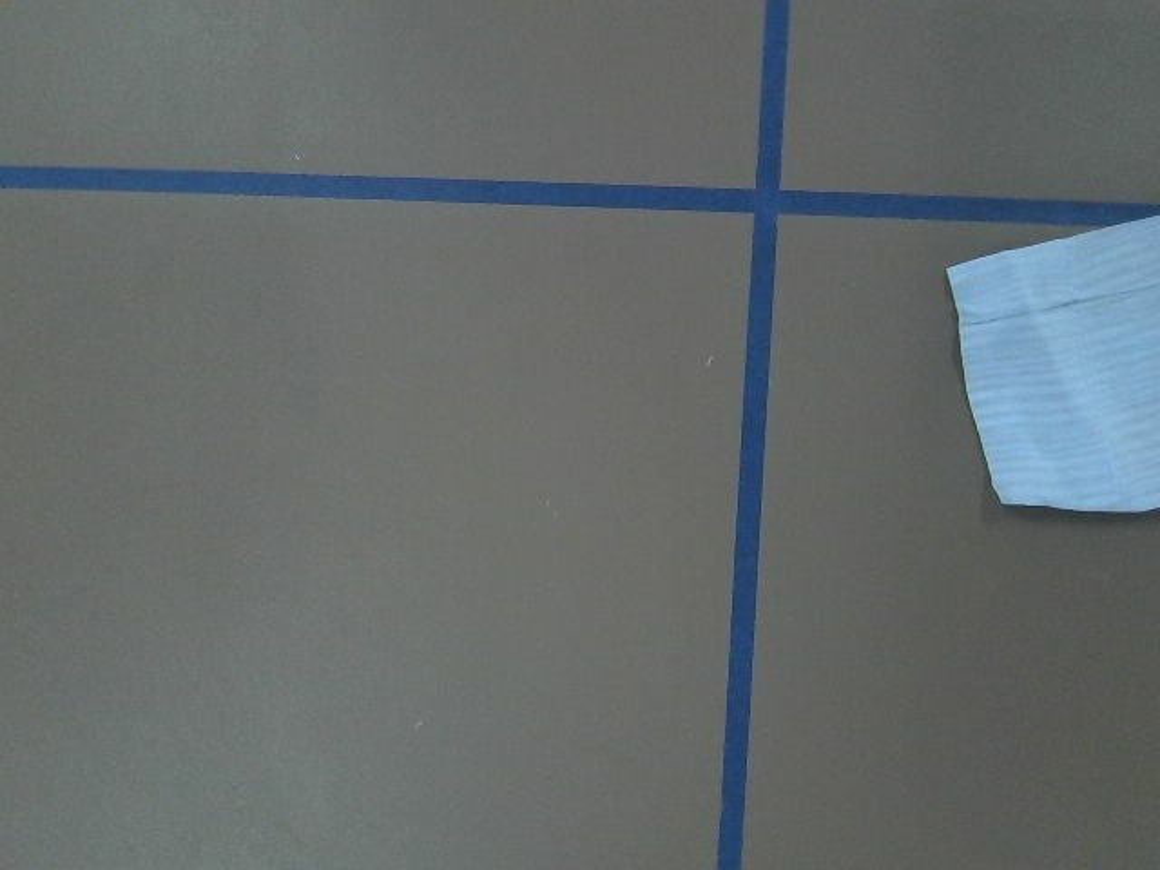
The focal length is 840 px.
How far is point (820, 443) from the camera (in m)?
0.345
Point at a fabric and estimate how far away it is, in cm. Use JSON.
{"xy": [1057, 316], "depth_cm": 33.5}
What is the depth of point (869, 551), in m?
0.344
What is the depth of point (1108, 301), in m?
0.334
